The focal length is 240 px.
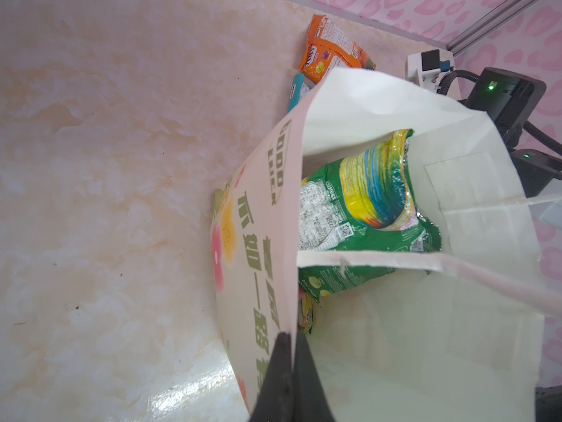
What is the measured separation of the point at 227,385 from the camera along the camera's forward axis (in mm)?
308

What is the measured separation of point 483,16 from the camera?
0.57 m

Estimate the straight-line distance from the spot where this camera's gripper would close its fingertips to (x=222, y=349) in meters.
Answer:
0.26

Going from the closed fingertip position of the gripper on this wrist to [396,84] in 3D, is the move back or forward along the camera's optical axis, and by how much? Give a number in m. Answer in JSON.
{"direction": "forward", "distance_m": 0.031}

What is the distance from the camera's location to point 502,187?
0.583ft

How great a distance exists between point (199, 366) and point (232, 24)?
0.46 metres

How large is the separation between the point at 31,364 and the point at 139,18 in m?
0.39

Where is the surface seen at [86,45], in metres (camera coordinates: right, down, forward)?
(-0.232, -0.186, 0.293)

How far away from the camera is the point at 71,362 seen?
9.98 inches

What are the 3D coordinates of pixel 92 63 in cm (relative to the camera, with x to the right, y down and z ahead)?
(-22.6, -16.6, 29.3)

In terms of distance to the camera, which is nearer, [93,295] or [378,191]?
[378,191]

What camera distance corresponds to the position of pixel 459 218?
0.19 m

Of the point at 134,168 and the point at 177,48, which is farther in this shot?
the point at 177,48

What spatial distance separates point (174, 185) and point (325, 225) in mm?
213

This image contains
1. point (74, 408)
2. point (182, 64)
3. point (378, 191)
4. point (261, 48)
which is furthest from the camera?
point (261, 48)

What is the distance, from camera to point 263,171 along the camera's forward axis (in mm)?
124

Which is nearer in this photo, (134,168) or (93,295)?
(93,295)

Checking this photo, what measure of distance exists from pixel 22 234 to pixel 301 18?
49.6 centimetres

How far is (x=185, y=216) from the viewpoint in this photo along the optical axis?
312mm

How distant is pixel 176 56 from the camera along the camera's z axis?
33.3 cm

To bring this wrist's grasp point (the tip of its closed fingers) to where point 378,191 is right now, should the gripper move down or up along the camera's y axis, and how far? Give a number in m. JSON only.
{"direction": "up", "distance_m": 0.065}

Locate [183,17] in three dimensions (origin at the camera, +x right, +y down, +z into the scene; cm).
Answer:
(-13.9, -25.8, 34.4)

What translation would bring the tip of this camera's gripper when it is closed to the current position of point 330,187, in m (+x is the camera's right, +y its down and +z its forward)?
(0.039, -0.069, 0.104)

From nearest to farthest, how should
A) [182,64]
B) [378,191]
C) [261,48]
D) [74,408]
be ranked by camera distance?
[378,191] < [74,408] < [182,64] < [261,48]

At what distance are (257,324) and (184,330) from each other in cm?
21.4

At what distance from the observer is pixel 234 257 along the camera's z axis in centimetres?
17.2

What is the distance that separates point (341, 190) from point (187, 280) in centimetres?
22.4
